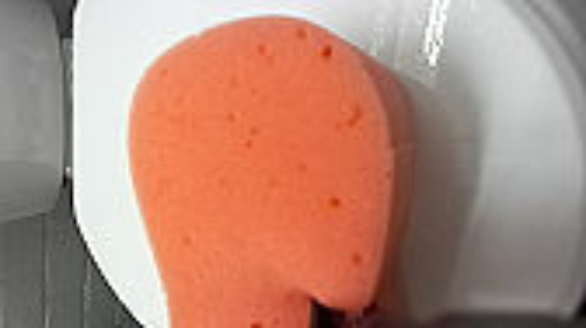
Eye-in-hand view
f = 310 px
closer: the surface at column 57, row 218 or the surface at column 29, row 113 = The surface at column 29, row 113.
the surface at column 43, row 40/the surface at column 57, row 291 farther from lens = The surface at column 57, row 291.
depth order the surface at column 57, row 263 vs the surface at column 36, row 137 - farther = The surface at column 57, row 263.
camera range to the surface at column 92, row 298 = 30.0 in.
est. distance the surface at column 43, row 40 to the surface at column 57, row 263 = 20.0 in.
